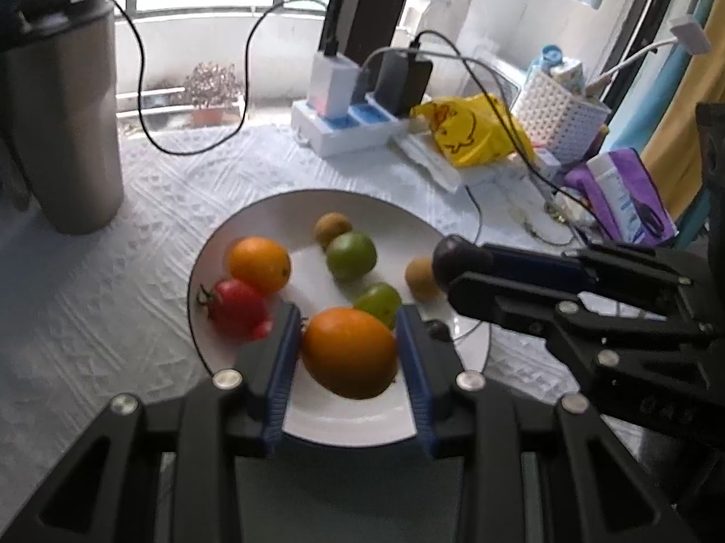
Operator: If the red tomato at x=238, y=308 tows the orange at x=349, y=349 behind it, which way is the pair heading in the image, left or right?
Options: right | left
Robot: left
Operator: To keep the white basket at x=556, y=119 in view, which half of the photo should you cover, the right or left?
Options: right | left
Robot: left
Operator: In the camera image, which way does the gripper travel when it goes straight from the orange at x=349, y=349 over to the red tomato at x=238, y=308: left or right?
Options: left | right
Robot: left
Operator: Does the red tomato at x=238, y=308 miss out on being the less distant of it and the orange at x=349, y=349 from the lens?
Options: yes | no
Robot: yes
